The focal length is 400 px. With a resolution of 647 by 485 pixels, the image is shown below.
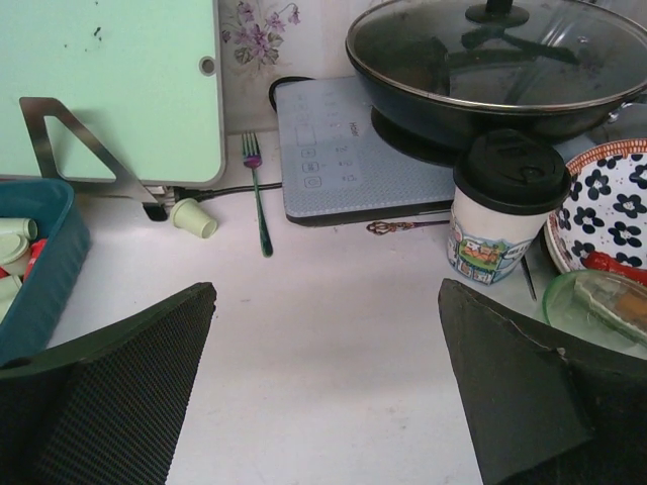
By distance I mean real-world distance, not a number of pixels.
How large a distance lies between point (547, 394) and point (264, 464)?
0.258m

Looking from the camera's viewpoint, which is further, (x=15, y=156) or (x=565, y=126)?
(x=15, y=156)

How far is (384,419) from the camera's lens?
0.299 metres

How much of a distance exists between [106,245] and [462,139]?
1.273ft

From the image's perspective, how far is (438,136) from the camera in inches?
15.02

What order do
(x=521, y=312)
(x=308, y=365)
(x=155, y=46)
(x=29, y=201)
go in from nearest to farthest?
(x=308, y=365), (x=521, y=312), (x=155, y=46), (x=29, y=201)

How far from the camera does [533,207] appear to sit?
294 mm

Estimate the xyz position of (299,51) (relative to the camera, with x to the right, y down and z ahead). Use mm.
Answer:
(-37, -270, 550)

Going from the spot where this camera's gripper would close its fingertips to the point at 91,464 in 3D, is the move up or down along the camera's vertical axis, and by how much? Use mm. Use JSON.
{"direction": "down", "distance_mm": 25}

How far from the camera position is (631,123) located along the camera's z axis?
0.499m

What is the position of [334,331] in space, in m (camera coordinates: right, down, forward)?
(0.007, 0.077, 0.351)

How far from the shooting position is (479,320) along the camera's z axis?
0.358 feet

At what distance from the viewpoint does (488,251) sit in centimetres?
34.1

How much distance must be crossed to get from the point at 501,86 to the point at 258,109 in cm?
34.3

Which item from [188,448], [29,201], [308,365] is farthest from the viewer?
[29,201]

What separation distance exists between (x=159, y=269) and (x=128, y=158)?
0.124m

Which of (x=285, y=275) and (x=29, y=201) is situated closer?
(x=285, y=275)

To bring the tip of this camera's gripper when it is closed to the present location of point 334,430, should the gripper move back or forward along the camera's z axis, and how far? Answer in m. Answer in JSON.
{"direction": "forward", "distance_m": 0.146}

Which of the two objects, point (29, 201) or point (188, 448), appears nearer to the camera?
point (188, 448)

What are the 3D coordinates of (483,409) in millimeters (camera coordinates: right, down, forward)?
(43, 45, 107)

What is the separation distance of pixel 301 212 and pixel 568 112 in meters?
0.245

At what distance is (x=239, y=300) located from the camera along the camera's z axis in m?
0.377

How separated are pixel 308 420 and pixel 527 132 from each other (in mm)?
295

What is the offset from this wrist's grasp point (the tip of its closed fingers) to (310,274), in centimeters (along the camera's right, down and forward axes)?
(-1.0, 1.1, 24.6)

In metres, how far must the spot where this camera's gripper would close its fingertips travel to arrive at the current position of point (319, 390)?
0.194

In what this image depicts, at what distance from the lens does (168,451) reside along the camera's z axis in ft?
0.362

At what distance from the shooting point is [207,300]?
148 mm
